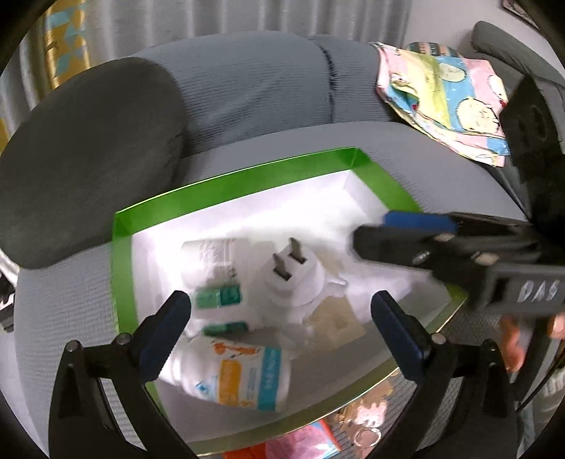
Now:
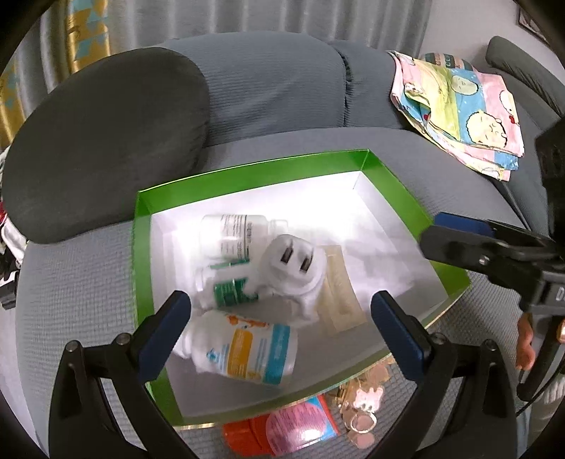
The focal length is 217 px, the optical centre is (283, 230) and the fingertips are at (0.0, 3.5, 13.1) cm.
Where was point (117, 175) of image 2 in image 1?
[95, 196]
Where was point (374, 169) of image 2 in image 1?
[365, 167]
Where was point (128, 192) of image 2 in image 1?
[107, 213]
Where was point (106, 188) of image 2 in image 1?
[86, 209]
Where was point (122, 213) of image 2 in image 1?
[103, 234]
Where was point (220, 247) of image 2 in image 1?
[202, 273]
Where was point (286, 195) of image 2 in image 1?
[273, 203]
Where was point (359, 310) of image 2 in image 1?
[356, 322]
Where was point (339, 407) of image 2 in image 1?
[341, 424]
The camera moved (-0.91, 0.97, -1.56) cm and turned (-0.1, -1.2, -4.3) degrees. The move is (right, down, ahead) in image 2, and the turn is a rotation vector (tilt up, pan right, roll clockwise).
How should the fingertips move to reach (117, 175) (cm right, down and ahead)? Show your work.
In image 1: (95, 196)
Lens distortion: too large to triangulate
Depth ≈ 18.8 cm
Right of the camera ≈ -19.1 cm
Down from the camera ≈ -6.3 cm
From the fingertips = (right, down, depth) − fingertips = (-19.1, -6.3, 18.8) − (0.0, 3.5, 13.1) = (-19.1, -9.8, 5.7) cm
Between the fingers? no
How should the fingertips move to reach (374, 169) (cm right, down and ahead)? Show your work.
In image 1: (365, 167)
Lens distortion: small
Without the rotation = (365, 167) rotated by (0.1, 1.2, 4.3) degrees = (375, 173)
Disparity in y = 173 − 169 = 4 px, too small to triangulate
Depth ≈ 24.3 cm
Right of the camera ≈ 11.2 cm
Down from the camera ≈ -7.5 cm
From the fingertips = (right, down, depth) − fingertips = (11.2, -7.5, 24.3) − (0.0, 3.5, 13.1) = (11.2, -11.0, 11.2) cm
Between the fingers? no
